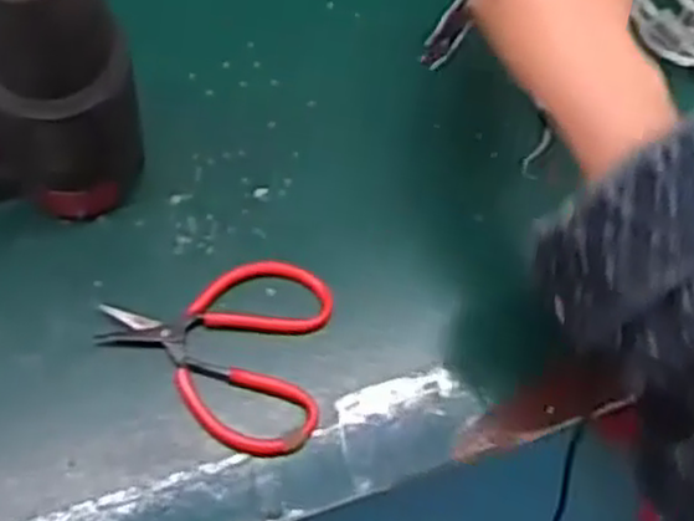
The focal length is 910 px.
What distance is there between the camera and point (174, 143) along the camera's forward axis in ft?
1.672

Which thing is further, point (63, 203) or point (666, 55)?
point (666, 55)

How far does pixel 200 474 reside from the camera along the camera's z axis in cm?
44.5

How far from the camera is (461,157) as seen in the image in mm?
545

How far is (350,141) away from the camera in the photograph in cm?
55.1

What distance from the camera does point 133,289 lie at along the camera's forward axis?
1.536 feet

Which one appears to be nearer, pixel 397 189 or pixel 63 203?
pixel 63 203

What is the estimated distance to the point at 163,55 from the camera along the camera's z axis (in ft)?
1.730

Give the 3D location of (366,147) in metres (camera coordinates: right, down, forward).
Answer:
(0.011, -0.068, 0.552)

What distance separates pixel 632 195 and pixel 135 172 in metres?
0.253

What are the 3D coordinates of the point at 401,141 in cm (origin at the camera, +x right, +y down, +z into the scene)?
(3.2, -7.2, 55.1)

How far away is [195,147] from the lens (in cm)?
51.0

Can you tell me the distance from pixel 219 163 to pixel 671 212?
23.9cm

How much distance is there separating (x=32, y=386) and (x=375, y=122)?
9.78 inches

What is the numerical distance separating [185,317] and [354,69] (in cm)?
18.5

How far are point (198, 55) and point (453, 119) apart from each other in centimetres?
15.7

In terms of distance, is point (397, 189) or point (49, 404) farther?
point (397, 189)

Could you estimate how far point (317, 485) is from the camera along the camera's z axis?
0.458 m

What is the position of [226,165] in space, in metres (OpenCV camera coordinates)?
(-0.068, -0.053, 0.508)

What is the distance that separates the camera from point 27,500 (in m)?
0.430

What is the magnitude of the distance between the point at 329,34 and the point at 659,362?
27.1 cm
